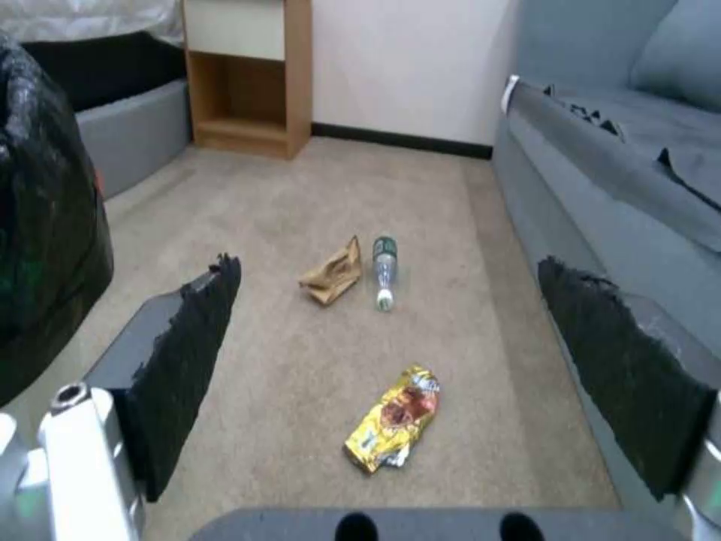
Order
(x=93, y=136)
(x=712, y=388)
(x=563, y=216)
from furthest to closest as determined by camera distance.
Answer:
(x=93, y=136), (x=563, y=216), (x=712, y=388)

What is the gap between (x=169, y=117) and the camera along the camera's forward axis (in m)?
1.30

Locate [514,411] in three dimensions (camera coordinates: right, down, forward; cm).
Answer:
(25.2, 17.2, 59.9)

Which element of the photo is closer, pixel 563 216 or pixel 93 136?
pixel 563 216

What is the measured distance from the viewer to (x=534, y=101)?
3.208 feet

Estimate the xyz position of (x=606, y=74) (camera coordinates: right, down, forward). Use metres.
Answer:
(0.863, -0.520, 1.273)

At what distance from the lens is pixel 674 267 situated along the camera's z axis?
1.341ft

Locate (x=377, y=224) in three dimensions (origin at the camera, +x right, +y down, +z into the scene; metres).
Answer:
(0.049, -0.105, 1.072)

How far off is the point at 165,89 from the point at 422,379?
123.5cm

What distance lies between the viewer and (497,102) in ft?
5.06

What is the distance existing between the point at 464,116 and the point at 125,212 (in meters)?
1.30

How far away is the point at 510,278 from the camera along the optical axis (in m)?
0.91

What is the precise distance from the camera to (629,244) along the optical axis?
0.49 m

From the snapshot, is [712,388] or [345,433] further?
[345,433]

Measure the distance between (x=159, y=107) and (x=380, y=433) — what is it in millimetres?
1174

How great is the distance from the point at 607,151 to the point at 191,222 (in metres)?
0.96

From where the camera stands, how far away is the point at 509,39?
1.45 metres

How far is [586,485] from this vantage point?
0.51 meters

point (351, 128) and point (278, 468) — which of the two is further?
point (351, 128)

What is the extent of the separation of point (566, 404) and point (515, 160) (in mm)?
676

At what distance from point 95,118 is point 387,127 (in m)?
1.08

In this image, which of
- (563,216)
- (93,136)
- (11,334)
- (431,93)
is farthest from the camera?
(431,93)

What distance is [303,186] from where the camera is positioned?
4.080 feet
